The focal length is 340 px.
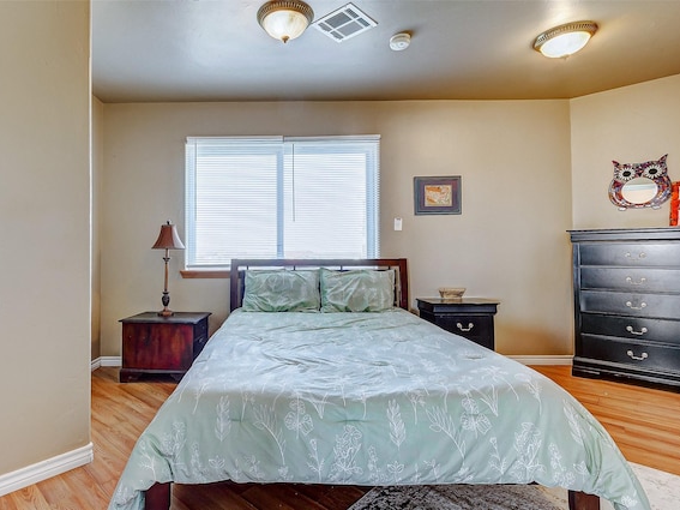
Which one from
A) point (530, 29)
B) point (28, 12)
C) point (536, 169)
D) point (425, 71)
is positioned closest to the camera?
point (28, 12)

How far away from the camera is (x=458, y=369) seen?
1.46 meters

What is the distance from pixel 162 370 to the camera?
2.76m

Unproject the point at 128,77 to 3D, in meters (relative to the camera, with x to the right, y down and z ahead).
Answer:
(-1.78, -1.49, 2.77)

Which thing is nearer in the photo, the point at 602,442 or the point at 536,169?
the point at 602,442

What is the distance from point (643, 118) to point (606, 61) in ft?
2.63

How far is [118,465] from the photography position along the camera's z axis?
1.70 metres

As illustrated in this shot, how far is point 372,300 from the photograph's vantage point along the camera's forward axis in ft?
9.28

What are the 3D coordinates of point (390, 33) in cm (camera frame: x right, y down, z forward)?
(34, -151, 233)

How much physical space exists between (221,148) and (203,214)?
2.22ft

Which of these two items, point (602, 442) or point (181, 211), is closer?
point (602, 442)

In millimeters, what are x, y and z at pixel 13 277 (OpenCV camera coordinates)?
(-1551, 108, 1536)

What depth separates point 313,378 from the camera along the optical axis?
1.37 m

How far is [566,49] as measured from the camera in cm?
242

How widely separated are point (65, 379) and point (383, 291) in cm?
218

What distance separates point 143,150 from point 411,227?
276cm

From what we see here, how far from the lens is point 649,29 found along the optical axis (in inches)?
93.8

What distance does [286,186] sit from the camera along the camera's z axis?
3.33 m

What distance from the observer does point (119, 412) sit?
2.26 m

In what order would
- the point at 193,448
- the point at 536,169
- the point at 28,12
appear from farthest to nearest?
1. the point at 536,169
2. the point at 28,12
3. the point at 193,448

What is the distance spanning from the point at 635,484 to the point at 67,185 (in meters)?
2.69

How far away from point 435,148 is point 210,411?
3.13 metres
